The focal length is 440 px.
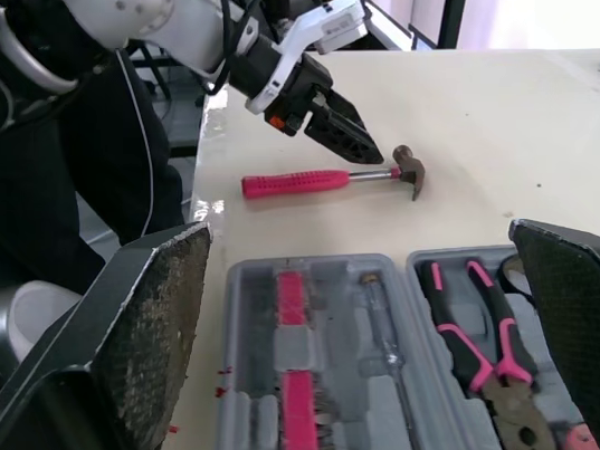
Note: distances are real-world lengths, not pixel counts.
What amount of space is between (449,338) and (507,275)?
7.8cm

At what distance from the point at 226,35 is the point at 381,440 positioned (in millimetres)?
279

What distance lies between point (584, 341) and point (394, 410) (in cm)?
18.4

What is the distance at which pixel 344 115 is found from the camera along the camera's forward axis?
0.380 metres

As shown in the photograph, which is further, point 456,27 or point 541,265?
point 456,27

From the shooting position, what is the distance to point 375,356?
26.9 centimetres

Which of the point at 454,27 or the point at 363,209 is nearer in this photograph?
the point at 363,209

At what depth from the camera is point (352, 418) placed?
0.243m

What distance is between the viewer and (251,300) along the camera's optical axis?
12.01 inches

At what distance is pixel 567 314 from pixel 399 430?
6.97 inches

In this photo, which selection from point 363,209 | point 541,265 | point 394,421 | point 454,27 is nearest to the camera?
point 541,265

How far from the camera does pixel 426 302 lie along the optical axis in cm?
29.2

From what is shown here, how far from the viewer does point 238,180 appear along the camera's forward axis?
0.432 meters

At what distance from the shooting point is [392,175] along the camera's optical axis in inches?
16.62

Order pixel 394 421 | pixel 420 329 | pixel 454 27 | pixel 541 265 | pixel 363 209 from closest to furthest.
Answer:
pixel 541 265 < pixel 394 421 < pixel 420 329 < pixel 363 209 < pixel 454 27

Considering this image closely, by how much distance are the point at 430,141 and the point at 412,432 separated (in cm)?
33.8

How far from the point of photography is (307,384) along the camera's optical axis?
0.815ft

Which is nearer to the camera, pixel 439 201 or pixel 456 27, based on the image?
pixel 439 201

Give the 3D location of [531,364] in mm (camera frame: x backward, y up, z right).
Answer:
(-255, -84, 139)

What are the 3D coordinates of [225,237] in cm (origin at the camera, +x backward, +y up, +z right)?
(-36.8, -1.0, -6.2)

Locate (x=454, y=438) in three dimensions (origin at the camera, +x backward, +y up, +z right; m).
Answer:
(-0.224, -0.111, 0.080)

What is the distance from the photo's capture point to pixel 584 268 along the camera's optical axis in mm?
71

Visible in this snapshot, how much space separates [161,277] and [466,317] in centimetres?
25.6
